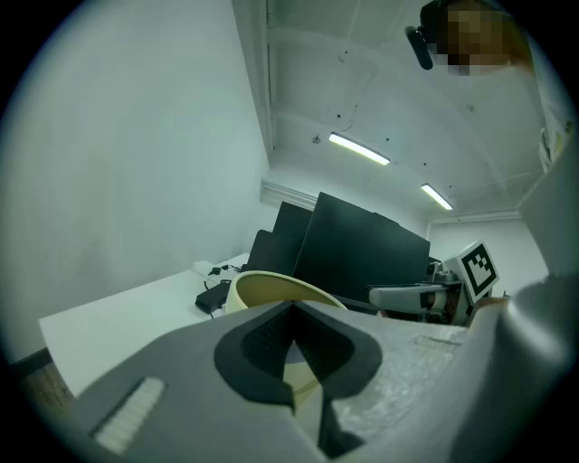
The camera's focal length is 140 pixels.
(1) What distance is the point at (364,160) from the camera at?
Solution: around 2751 mm
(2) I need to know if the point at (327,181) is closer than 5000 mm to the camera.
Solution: yep
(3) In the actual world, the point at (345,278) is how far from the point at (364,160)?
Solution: around 3368 mm
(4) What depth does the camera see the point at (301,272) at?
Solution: around 392 mm
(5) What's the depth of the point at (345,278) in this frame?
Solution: around 394 mm
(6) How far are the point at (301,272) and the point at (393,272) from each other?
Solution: around 332 mm
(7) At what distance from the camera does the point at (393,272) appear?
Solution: around 403 mm
